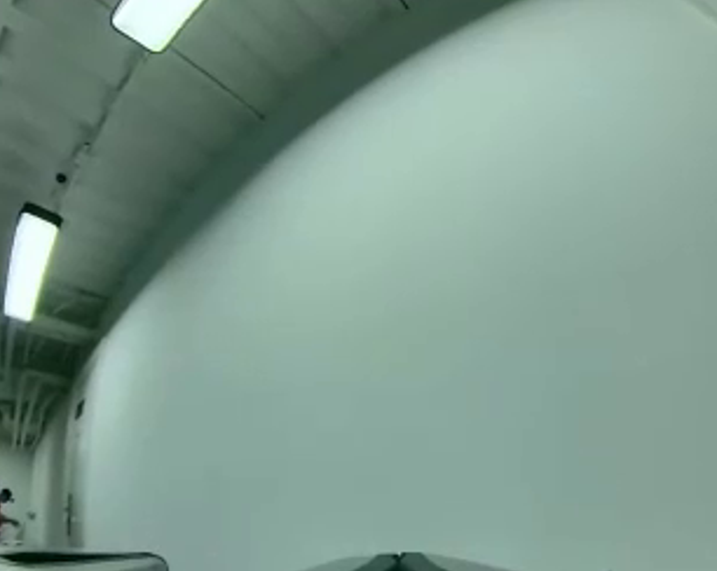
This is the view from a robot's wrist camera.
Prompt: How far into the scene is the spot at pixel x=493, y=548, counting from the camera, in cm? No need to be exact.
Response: Maybe 33 cm.

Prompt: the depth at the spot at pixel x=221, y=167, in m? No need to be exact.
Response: Close to 1.65 m.

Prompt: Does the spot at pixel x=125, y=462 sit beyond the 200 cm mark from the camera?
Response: Nope

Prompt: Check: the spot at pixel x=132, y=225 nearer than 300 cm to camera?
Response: Yep

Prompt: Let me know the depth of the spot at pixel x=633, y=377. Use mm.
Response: I'd estimate 319 mm.

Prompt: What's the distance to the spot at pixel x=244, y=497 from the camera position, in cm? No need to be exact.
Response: The spot at pixel x=244, y=497 sits about 66 cm away.

